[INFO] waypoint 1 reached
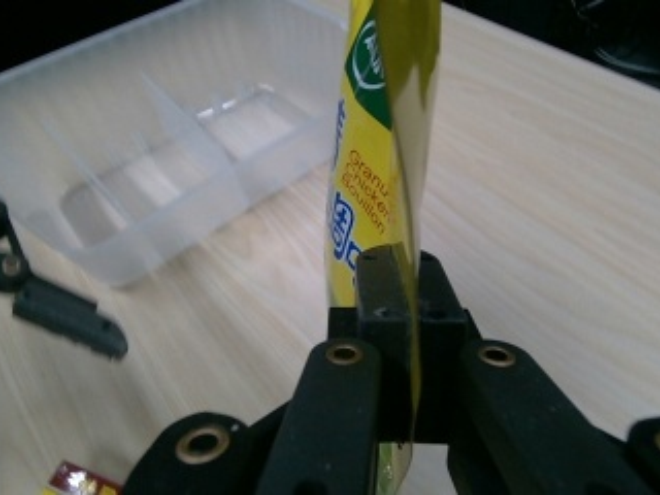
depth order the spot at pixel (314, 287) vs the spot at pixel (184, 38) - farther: spot at pixel (184, 38)
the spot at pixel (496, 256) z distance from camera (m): 0.287
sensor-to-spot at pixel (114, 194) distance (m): 0.359
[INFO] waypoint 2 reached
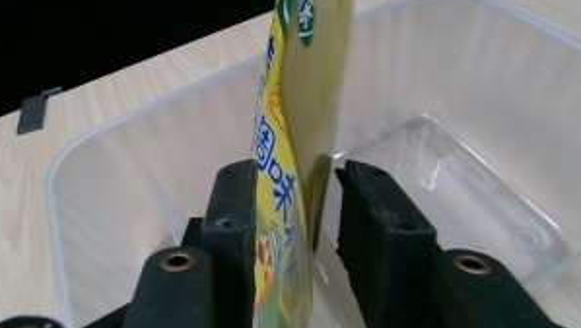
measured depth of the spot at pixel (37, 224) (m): 0.278
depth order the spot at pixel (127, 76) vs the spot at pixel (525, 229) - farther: spot at pixel (127, 76)
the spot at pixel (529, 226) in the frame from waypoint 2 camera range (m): 0.242
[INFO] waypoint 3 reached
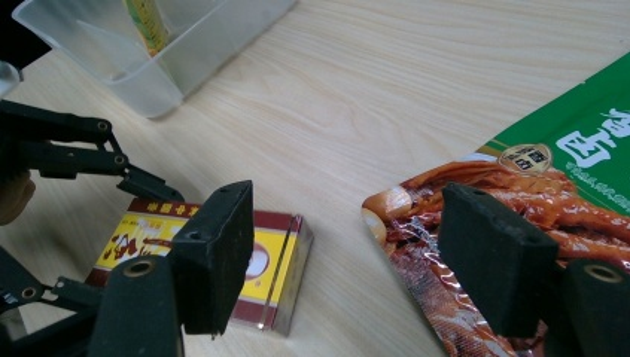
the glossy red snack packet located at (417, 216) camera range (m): 0.172
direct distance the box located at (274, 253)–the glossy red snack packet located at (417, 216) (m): 0.078
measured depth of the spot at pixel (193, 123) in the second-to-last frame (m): 0.220
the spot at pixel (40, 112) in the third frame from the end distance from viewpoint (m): 0.325
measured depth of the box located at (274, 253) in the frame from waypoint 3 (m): 0.164
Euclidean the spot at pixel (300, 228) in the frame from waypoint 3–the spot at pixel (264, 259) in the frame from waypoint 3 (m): 0.024
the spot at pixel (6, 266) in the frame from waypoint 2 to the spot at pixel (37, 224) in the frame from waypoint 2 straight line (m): 0.033
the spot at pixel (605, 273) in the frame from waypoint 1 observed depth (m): 0.271
